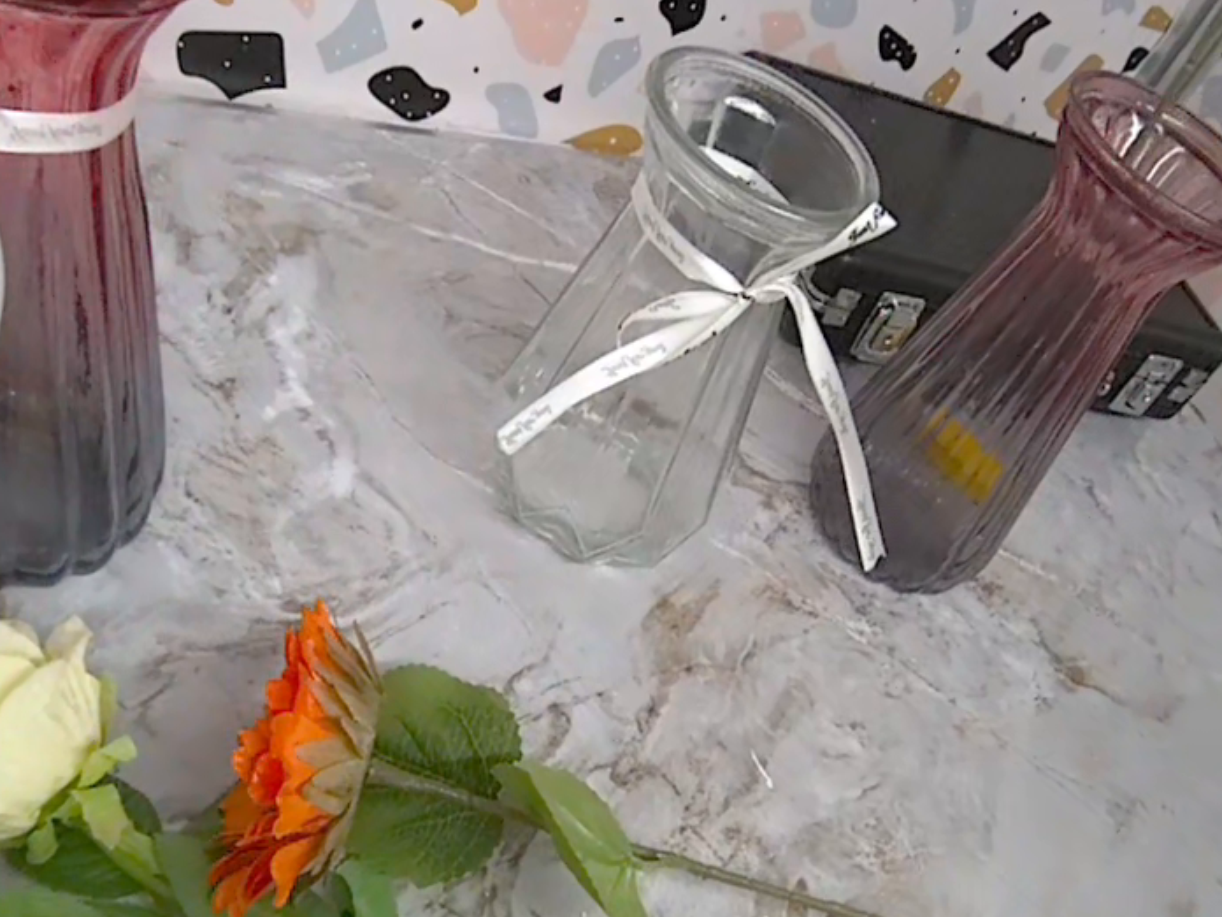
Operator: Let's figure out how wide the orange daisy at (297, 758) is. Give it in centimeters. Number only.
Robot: 3.8
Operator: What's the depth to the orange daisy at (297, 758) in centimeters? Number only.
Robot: 33.5
